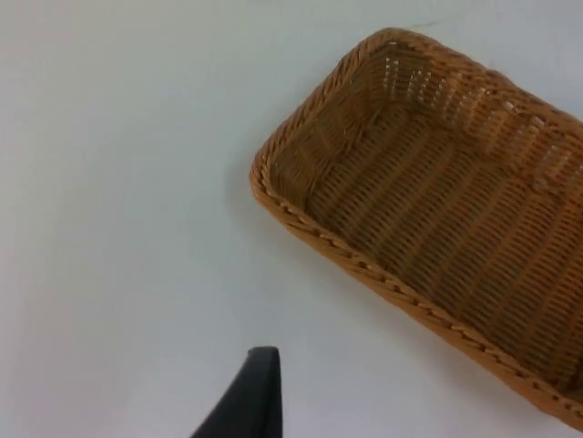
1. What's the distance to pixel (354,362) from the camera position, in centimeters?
Roughly 39.6 centimeters from the viewpoint.
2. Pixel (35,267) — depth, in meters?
I'd say 0.416 meters.
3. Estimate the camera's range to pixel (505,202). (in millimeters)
About 448 millimeters from the camera.
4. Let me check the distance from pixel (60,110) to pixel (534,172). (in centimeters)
roughly 39.4 centimeters
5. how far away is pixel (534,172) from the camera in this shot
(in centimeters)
Around 44.6 centimeters.
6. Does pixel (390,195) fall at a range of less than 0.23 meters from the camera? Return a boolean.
false
